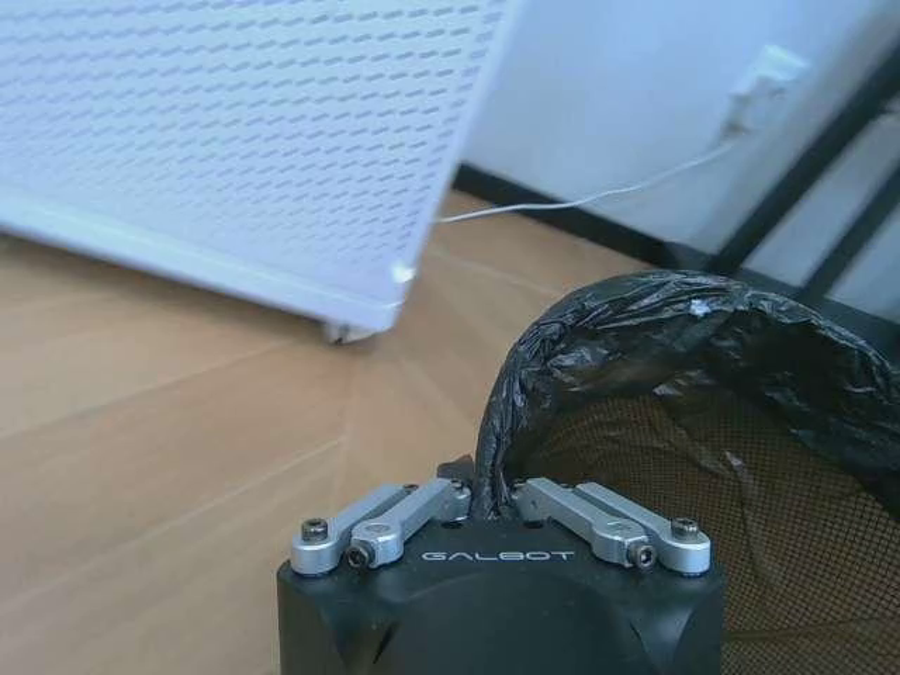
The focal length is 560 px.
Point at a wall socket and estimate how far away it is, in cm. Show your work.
Pixel: (776, 69)
Edges: (740, 77), (776, 104)
Apparent span = sqrt((776 - 740)^2 + (104 - 77)^2) = 45 px
True span ≈ 7.5 cm
Distance = focal length * true span / apparent span = 560 * 7.5 / 45 = 93.3 cm
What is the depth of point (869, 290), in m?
1.216
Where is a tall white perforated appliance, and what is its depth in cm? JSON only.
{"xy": [258, 151], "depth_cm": 48.6}
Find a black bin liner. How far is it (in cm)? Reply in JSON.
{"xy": [701, 394], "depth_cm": 25.8}
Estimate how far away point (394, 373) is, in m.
0.676
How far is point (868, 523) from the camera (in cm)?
24.2
